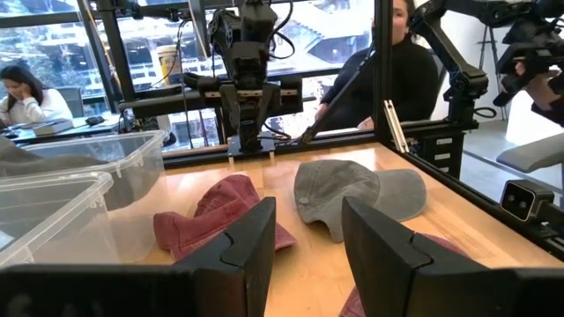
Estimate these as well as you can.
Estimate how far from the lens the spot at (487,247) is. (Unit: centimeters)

34.8

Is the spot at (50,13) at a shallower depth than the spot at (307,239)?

no

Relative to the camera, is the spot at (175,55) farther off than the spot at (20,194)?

yes

